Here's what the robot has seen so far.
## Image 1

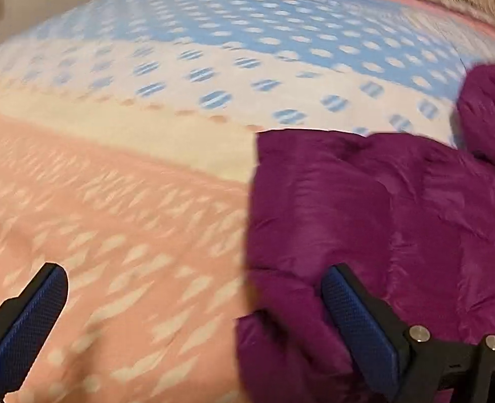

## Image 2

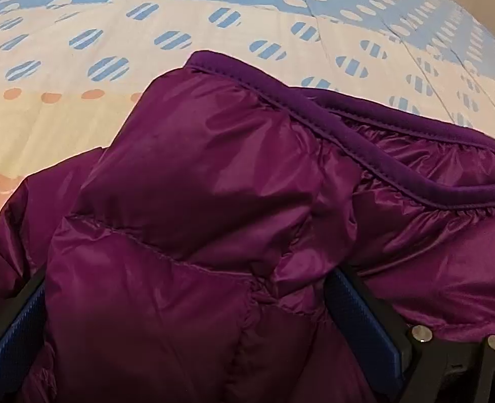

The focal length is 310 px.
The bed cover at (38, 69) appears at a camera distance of 16.8 centimetres.
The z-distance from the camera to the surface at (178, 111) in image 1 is 26.7 centimetres.
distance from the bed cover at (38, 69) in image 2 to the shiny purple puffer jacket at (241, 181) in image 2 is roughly 18.6 centimetres
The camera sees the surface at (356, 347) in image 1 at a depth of 8.6 centimetres.
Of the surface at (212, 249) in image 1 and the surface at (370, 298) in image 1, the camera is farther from the surface at (212, 249) in image 1.
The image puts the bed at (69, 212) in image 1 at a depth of 18.4 centimetres.
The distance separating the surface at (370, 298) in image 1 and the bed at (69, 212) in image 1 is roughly 18.4 centimetres.
